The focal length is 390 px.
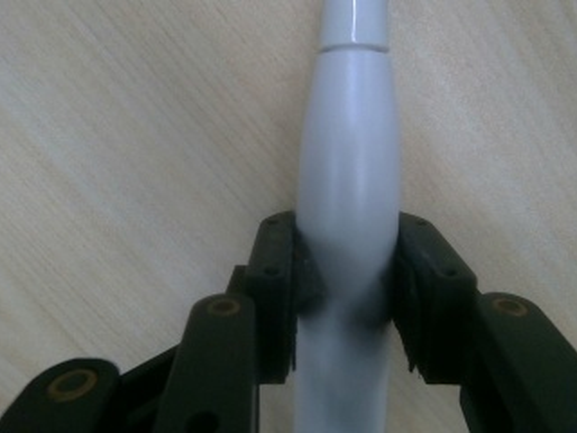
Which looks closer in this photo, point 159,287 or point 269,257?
point 269,257

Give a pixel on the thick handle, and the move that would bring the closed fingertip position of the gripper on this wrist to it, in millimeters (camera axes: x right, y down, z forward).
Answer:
[348,163], offset (-2, -17, -32)

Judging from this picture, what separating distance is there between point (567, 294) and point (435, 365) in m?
0.067

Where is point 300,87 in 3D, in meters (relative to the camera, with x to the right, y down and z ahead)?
(0.003, -0.034, 0.104)

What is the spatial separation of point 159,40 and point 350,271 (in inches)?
3.04

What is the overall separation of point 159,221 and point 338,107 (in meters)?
0.065

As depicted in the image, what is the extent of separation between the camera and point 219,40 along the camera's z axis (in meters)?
0.102

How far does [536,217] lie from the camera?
107 mm

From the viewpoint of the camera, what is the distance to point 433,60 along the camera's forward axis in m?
0.099

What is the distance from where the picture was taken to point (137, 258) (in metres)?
0.120

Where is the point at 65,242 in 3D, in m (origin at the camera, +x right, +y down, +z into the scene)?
(-0.067, 0.008, 0.120)

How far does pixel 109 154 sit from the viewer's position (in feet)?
0.368

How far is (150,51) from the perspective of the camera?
10.4 centimetres

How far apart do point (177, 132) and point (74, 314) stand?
68mm

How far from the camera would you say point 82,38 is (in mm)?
105

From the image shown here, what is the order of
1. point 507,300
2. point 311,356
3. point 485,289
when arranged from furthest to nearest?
point 485,289 > point 311,356 > point 507,300

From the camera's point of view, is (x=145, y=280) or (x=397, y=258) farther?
(x=145, y=280)

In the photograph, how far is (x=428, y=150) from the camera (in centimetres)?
10.5
